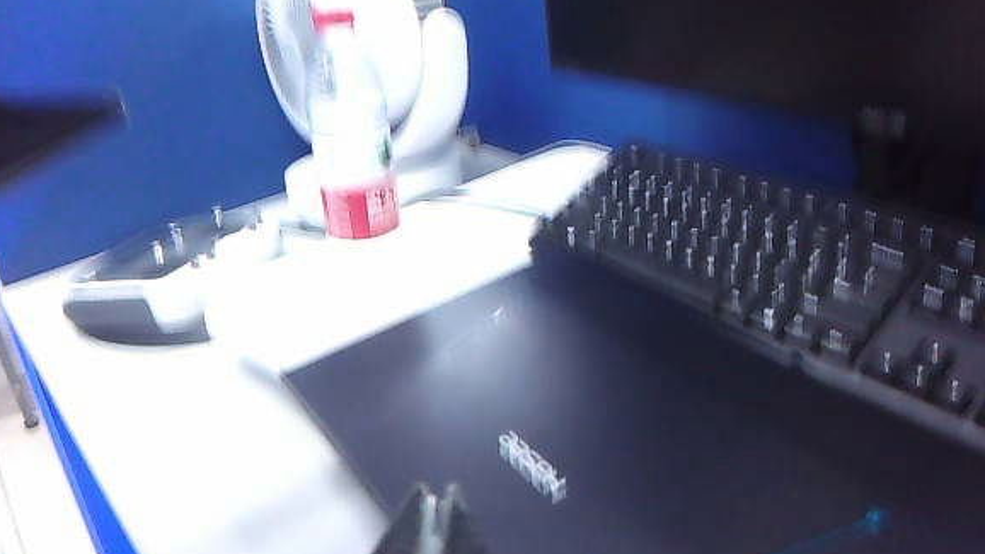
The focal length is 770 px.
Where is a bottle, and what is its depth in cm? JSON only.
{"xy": [348, 111], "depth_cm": 59.3}
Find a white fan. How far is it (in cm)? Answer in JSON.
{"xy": [413, 40], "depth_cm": 79.7}
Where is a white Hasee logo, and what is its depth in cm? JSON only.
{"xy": [537, 471], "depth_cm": 39.1}
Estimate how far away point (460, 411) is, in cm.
44.0
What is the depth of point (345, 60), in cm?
59.2
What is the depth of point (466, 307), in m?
0.542
